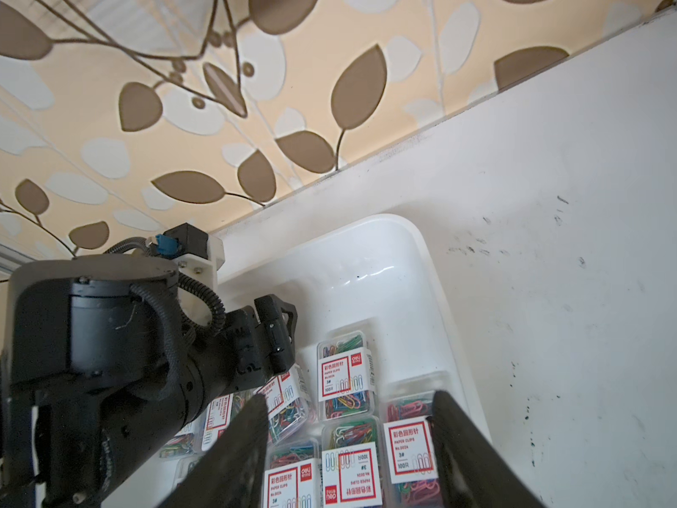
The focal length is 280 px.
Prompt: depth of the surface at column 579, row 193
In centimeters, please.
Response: Around 27.3cm.

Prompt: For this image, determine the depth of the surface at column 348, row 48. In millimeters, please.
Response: Around 372mm.

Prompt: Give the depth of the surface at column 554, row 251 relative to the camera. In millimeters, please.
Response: Around 257mm.

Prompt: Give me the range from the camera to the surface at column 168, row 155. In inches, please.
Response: Around 18.6in.

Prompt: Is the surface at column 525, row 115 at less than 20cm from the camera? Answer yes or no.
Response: No.

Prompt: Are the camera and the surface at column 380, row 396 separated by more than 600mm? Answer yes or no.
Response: No.

